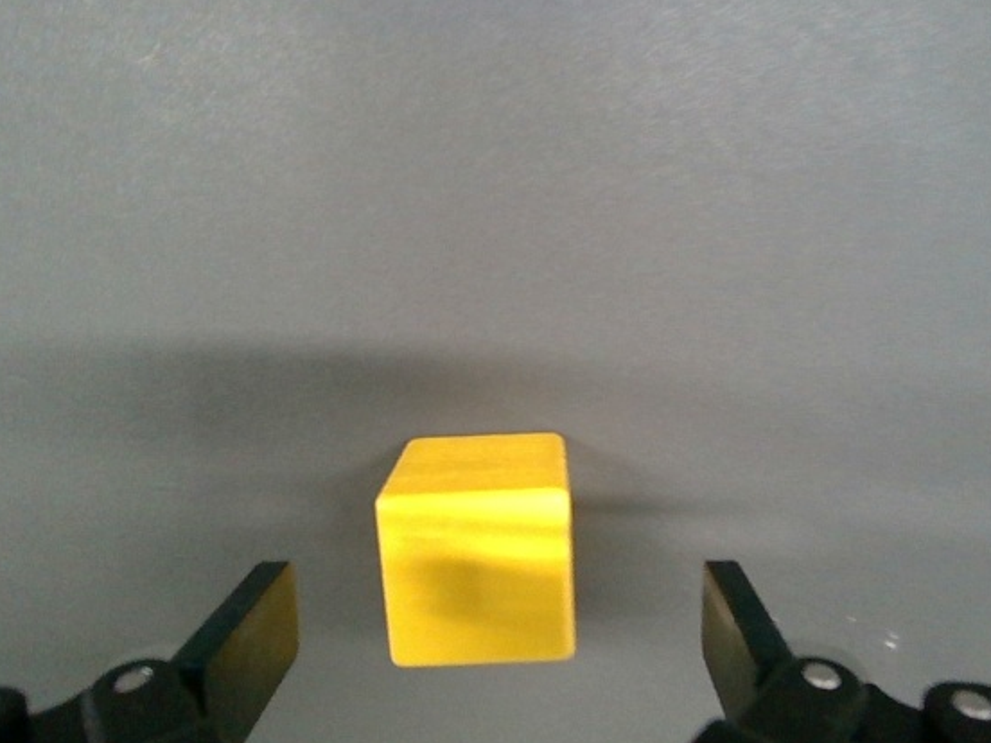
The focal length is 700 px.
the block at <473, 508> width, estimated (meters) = 0.05
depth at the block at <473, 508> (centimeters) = 18
